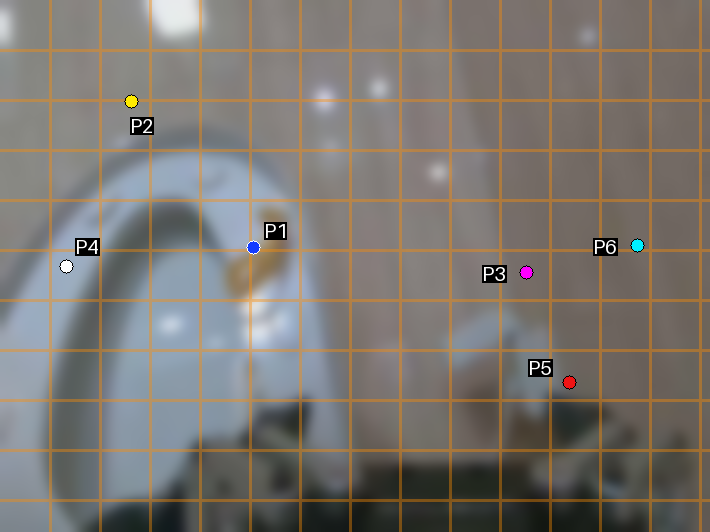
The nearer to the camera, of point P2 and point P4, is point P4.
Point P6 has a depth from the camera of 44.5 cm.
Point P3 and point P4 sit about 63.5 cm from each other.
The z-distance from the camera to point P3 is 76.6 cm.
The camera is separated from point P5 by 65.9 cm.
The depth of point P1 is 56.4 cm.
